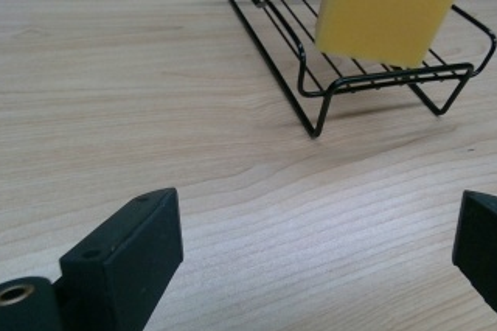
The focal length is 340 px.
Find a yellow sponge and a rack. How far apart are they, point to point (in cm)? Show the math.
Yellow sponge: pixel (379, 30), depth: about 19.7 cm
Rack: pixel (302, 17), depth: about 31.1 cm
Gap in the image plane: about 7.6 cm
Depth gap = 31.1 - 19.7 = 11.4 cm
Straight-line distance = sqrt(gap in the image plane^2 + depth gap^2) = sqrt(7.6^2 + 11.4^2) = 13.7 cm
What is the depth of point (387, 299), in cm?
15.9
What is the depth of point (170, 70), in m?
0.23
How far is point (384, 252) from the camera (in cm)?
17.4
